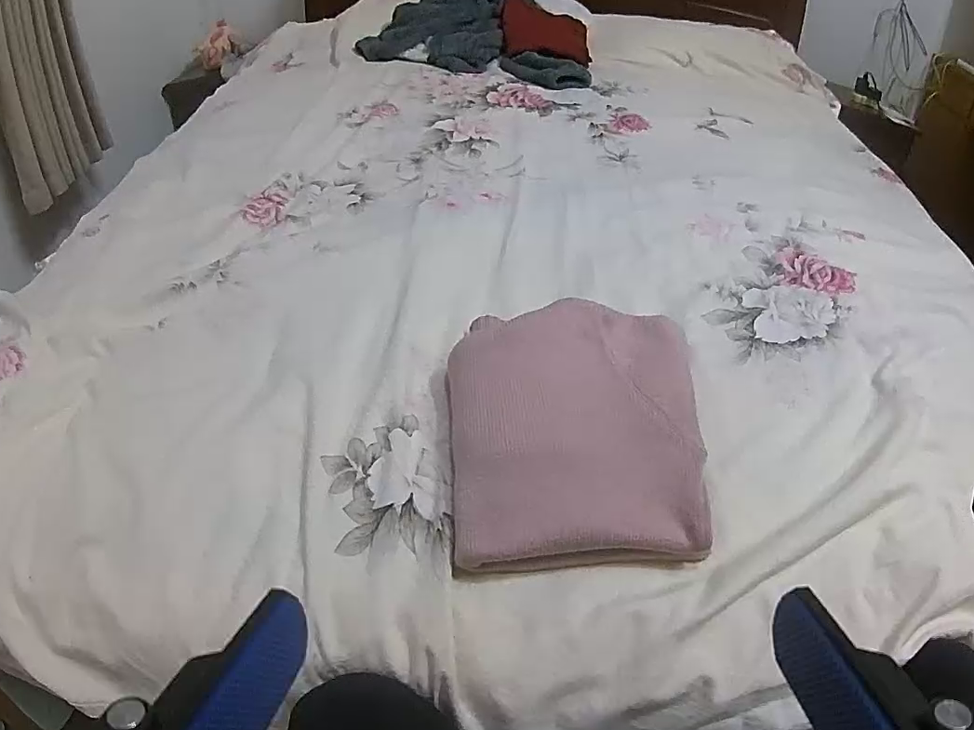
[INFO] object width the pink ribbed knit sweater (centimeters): 21.6
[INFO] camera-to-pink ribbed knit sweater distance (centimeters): 47.9
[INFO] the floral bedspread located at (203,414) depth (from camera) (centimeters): 50.8
